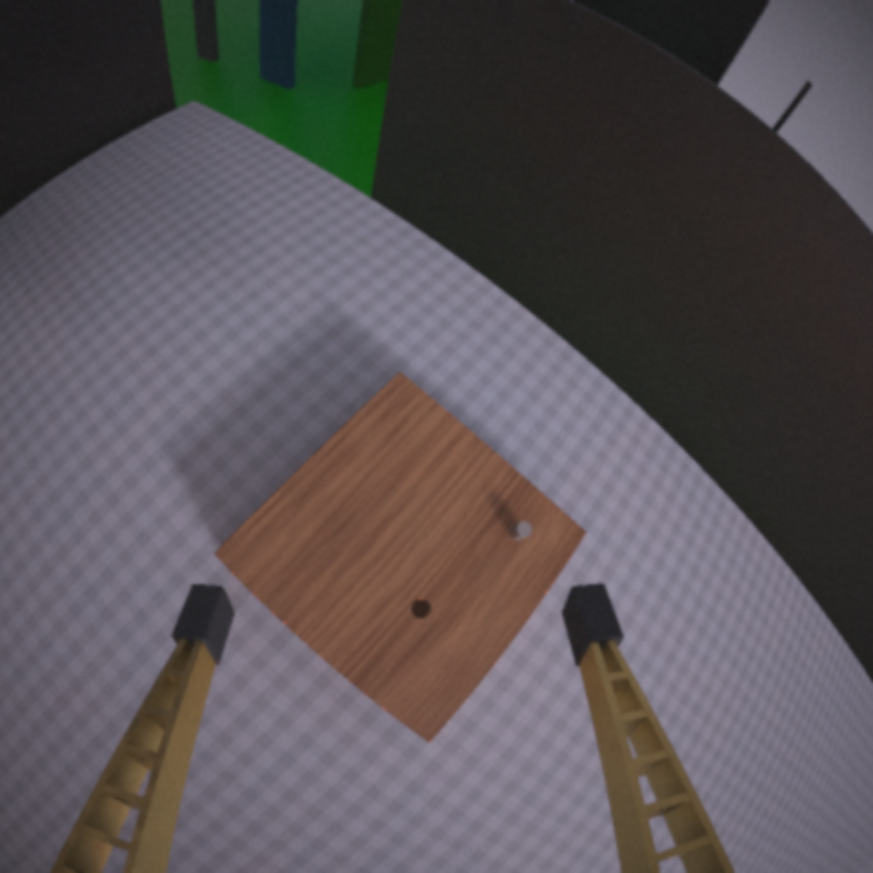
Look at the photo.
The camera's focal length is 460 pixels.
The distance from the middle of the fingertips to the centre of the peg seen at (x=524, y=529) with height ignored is 3 inches.
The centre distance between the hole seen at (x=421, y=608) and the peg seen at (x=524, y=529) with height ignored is 2 inches.
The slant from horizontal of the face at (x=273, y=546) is 0 degrees.
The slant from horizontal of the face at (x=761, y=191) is 90 degrees.
